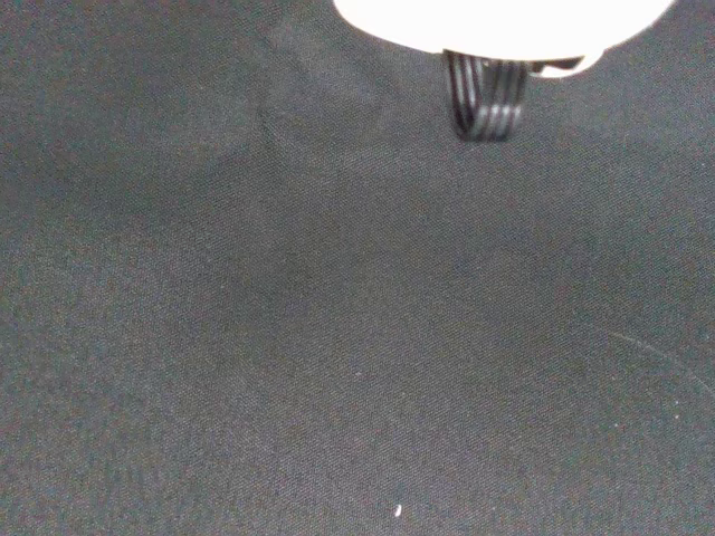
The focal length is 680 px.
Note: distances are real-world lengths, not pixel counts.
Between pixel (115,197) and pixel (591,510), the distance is 0.17 m.
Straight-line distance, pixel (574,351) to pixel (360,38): 0.12 m.
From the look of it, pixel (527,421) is 0.21 m from the camera.
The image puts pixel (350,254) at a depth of 0.20 m.
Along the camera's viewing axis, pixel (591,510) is 0.21 m out.
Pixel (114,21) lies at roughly 0.20 m from the camera.
